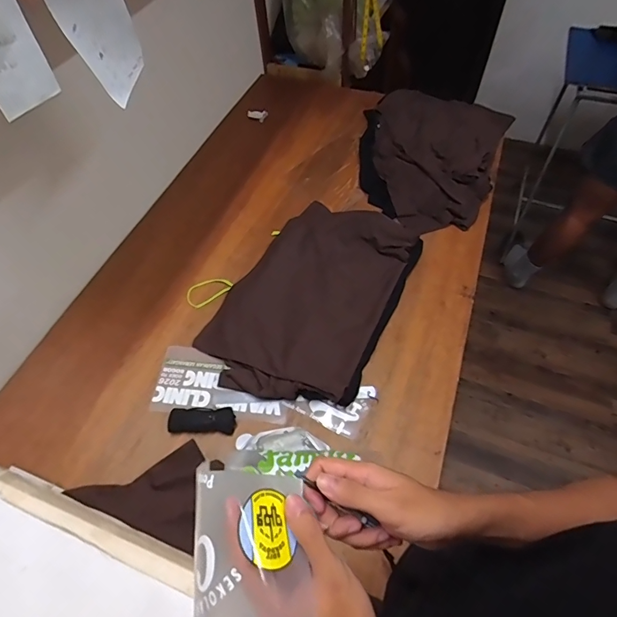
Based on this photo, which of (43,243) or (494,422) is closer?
(43,243)

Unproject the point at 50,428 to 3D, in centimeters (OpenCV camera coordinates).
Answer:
(-52.3, 24.4, 82.1)

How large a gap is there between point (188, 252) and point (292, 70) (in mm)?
875

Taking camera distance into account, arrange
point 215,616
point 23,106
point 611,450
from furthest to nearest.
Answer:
point 611,450
point 23,106
point 215,616

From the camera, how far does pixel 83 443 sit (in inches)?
31.49

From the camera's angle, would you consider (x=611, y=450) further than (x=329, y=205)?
Yes

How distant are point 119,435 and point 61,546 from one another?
0.879ft

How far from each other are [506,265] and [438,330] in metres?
1.325

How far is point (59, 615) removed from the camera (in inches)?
20.11

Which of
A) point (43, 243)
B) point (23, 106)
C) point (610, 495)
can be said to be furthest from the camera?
point (43, 243)

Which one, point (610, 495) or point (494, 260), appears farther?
point (494, 260)

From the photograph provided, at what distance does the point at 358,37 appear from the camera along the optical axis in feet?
4.368

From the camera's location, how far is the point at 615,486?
39.3cm

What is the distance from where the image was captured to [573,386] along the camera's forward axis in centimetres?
172.2

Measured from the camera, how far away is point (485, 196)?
1128 mm

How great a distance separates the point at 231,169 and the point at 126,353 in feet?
2.119

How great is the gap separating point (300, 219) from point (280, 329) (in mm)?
353

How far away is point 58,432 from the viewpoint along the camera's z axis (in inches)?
32.11

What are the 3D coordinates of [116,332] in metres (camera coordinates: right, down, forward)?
(-0.454, 0.057, 0.960)

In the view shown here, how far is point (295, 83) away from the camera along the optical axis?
1.451m

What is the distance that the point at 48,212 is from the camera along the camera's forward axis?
95.3 cm

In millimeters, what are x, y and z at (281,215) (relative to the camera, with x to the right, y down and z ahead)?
(-75, -253, 1112)

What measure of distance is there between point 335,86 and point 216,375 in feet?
3.679
